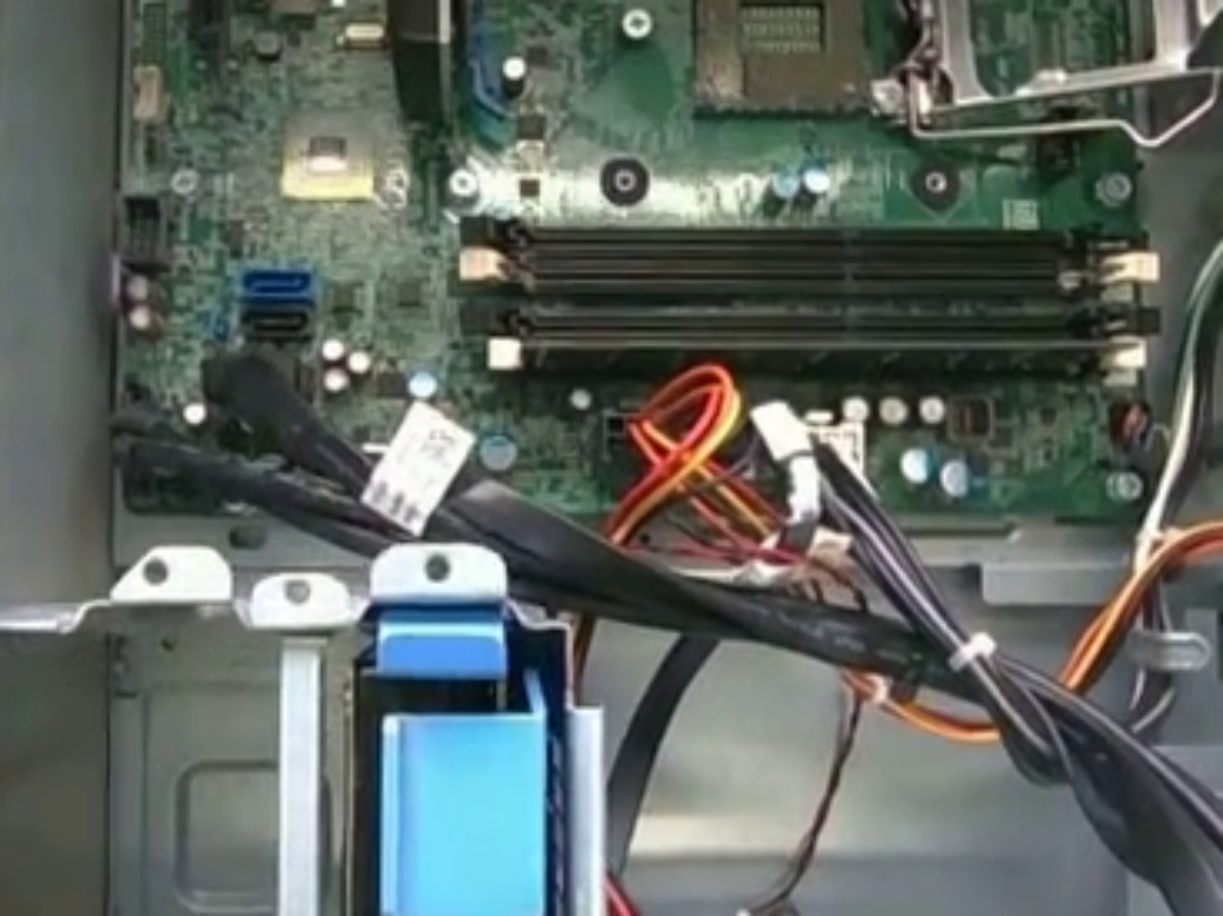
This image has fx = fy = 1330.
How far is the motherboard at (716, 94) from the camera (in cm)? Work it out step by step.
True size ≈ 23.4 cm
Edge pixels: (131, 94), (1138, 94)
Size in the image = 1138 - 131 = 1007 px
Depth = focal length · true size / size in the image = 1330 · 23.4 / 1007 = 30.9 cm
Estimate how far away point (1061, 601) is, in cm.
31.6
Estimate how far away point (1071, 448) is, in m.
0.315
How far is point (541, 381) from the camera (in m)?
0.311
